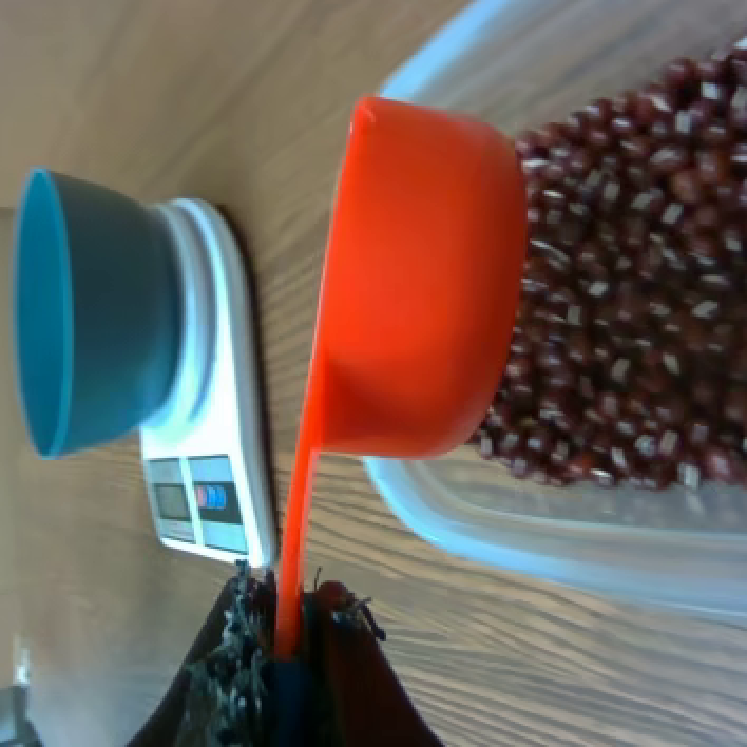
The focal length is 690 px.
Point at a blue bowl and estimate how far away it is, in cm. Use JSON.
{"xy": [93, 279], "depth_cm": 33.2}
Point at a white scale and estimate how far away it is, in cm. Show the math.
Location: (201, 442)
Opposite edges: (179, 199), (214, 558)
Size in pixels = √((214 − 179)² + (558 − 199)²) = 361 px
Physical size ≈ 21.3 cm
Depth = focal length × physical size ÷ size in pixels = 690 × 21.3 ÷ 361 = 40.7 cm
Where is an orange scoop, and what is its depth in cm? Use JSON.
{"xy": [423, 273], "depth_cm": 10.5}
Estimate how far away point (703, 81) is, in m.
0.146
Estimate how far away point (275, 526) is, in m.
0.371
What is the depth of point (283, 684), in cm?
7.0
